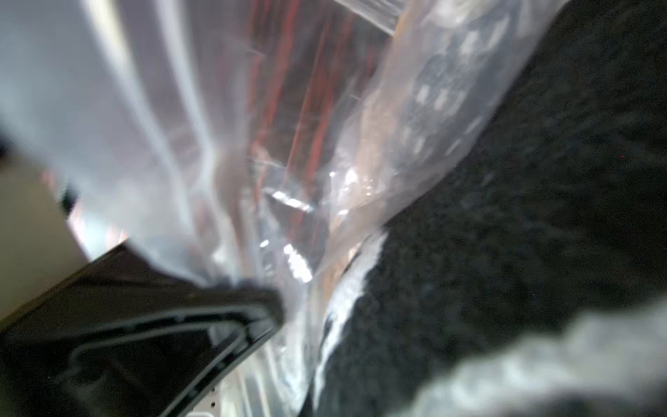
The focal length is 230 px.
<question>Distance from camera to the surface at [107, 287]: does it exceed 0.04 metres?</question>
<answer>yes</answer>
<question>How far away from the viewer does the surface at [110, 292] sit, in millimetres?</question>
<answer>The z-distance from the camera to the surface at [110, 292] is 73 millimetres.</answer>
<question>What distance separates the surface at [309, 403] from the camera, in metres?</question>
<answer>The distance from the camera to the surface at [309, 403] is 0.061 metres.</answer>
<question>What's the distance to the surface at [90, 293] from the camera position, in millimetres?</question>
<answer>In this image, the depth of the surface at [90, 293] is roughly 71 millimetres.</answer>
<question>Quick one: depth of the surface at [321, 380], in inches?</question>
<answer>The range from the camera to the surface at [321, 380] is 2.2 inches.</answer>
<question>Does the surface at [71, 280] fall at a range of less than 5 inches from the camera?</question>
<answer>yes</answer>
